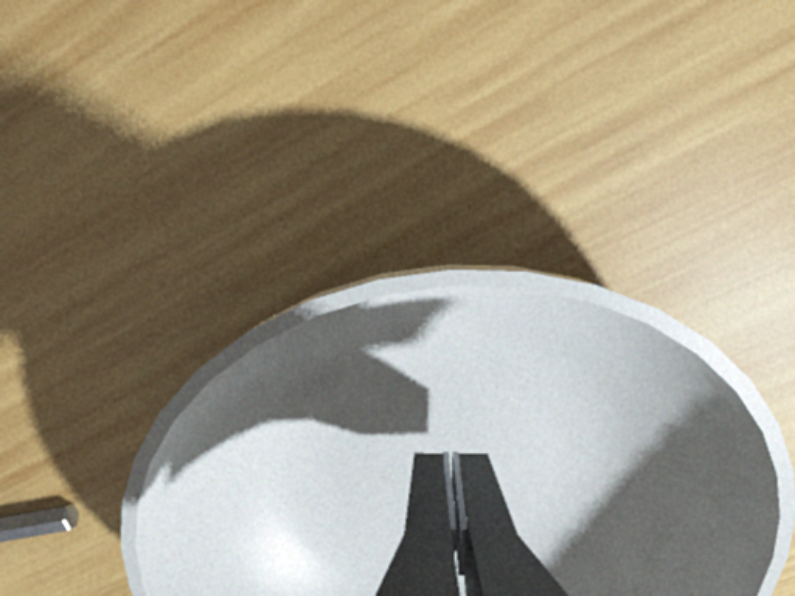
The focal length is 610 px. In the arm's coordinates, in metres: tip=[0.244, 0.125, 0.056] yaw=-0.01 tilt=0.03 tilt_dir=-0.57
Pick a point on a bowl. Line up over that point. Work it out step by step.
Bowl: at (461, 370)
Where the gripper would land: (444, 434)
Error right in the image: about 0.004 m
Error up in the image: about 0.019 m
Image right, in the arm's axes = (cos(yaw), sin(yaw)) = (cos(-0.01), sin(-0.01)) = (1.000, -0.010)
Image up, in the arm's axes = (-sin(yaw), cos(yaw)) = (0.010, 1.000)
Move = error right * image right + error up * image up = 0.004 * (1.000, -0.010) + 0.019 * (0.010, 1.000) = (0.004, 0.019) m
Goal = tip + move = (0.244, 0.125) + (0.004, 0.019) = (0.248, 0.144) m
Distance to move = sqrt(0.004^2 + 0.019^2) = 0.019 m
Already lined up (within 0.02 m)? 0.019 < 0.02, so yes
